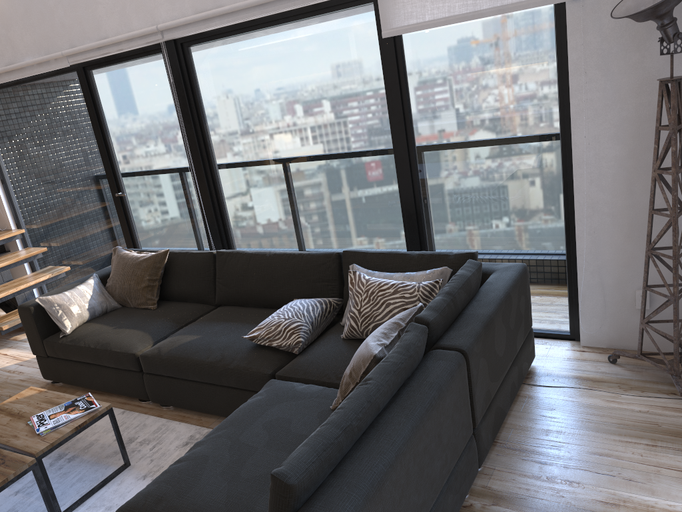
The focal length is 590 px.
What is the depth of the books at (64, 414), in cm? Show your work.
Edges: (33, 427), (95, 399)
True span ≈ 31.9 cm
Span in the image = √((95 - 33)² + (427 - 399)²) = 68 px
Distance from the camera = focal length · true span / span in the image = 590 · 31.9 / 68 = 276.8 cm
